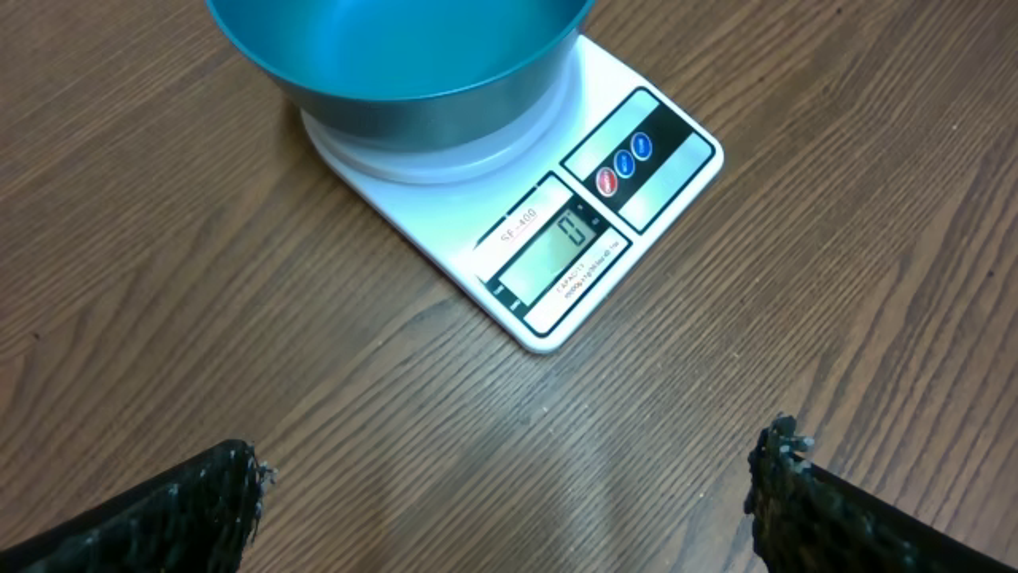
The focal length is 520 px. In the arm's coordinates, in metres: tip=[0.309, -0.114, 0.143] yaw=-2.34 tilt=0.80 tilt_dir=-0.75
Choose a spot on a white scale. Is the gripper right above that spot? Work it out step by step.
White scale: at (535, 207)
Going straight down, the gripper lands at: (516, 471)
Gap right in the picture ≈ 0.009 m
Gap up in the picture ≈ 0.124 m
Picture right, in the arm's axes = (cos(yaw), sin(yaw)) = (cos(-2.34), sin(-2.34)) = (-0.696, -0.718)
Picture up, in the arm's axes = (-sin(yaw), cos(yaw)) = (0.718, -0.696)
Move = gap right * picture right + gap up * picture up = 0.009 * (-0.696, -0.718) + 0.124 * (0.718, -0.696) = (0.083, -0.093) m
Goal = tip + move = (0.309, -0.114) + (0.083, -0.093) = (0.392, -0.207) m
Distance to move = sqrt(0.083^2 + (-0.093)^2) = 0.125 m
Lined up (within 0.02 m)? 0.125 >= 0.02, so no
